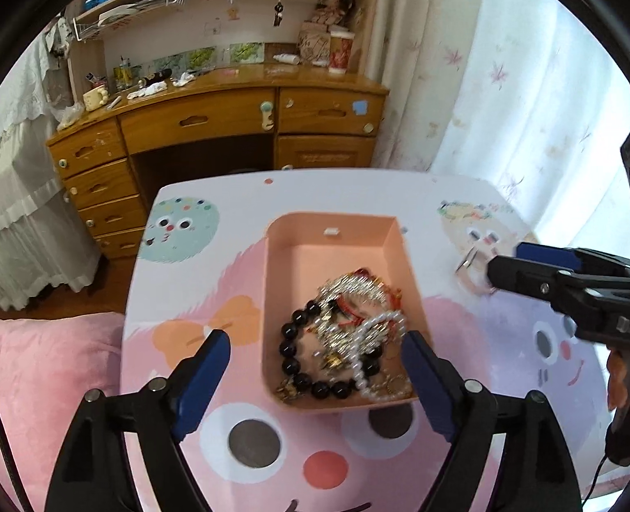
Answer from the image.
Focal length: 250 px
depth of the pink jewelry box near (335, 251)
The depth is 0.272 m.
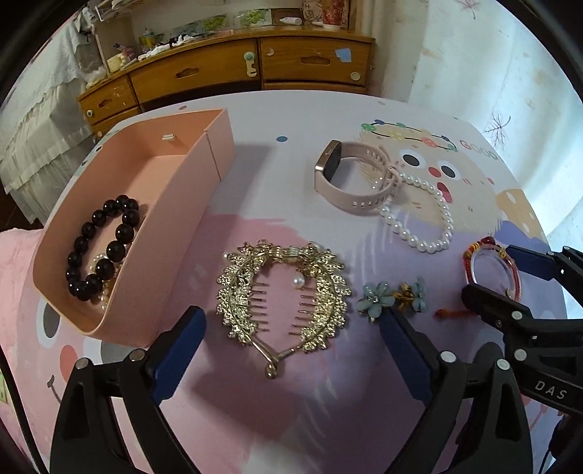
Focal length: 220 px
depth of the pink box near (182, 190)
The depth is 0.121 m.
